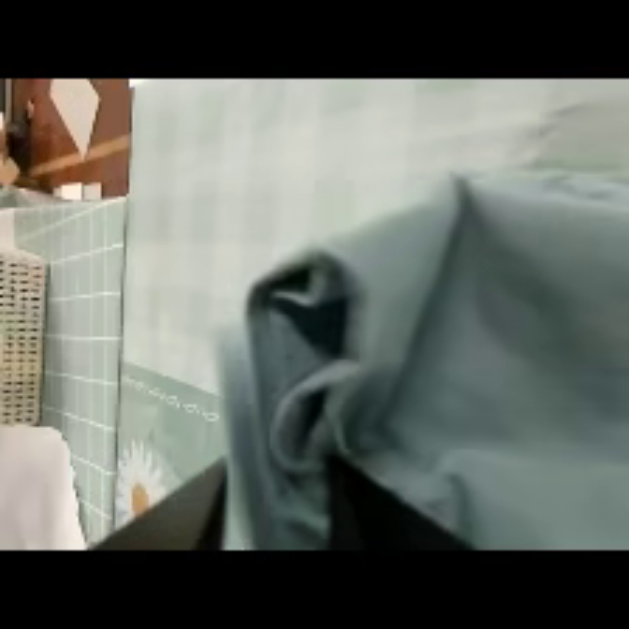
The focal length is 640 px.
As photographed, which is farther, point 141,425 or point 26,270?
point 26,270

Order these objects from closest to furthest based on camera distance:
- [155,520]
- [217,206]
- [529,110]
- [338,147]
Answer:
[155,520]
[529,110]
[338,147]
[217,206]

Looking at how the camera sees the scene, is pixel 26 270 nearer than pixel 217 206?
No

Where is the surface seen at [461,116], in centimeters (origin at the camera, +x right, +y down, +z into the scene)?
(9.1, -11.3, 31.1)

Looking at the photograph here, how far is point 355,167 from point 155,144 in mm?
279

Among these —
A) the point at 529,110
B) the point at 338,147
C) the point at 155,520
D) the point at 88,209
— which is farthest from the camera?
the point at 88,209

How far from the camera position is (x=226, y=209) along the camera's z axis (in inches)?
19.26

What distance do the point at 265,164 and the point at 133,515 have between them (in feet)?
1.245

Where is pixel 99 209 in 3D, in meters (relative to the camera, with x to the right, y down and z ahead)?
(-0.187, -0.153, 0.697)

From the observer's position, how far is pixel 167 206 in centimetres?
57.1

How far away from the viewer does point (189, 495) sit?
0.160m

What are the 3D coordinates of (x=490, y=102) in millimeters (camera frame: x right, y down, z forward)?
(100, -115, 298)

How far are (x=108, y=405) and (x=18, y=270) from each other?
24.2 cm

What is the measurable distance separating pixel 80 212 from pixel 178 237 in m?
0.248

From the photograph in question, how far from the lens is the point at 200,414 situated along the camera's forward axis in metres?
0.525

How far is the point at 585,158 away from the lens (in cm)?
26.2

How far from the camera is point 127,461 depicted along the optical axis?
65.3 centimetres

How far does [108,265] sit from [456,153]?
1.491 ft

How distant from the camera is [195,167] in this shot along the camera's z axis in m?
0.530

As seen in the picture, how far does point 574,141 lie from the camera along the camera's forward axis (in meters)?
0.265

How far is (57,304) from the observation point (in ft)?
2.711

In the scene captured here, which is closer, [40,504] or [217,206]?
[217,206]

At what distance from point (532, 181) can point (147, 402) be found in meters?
0.426
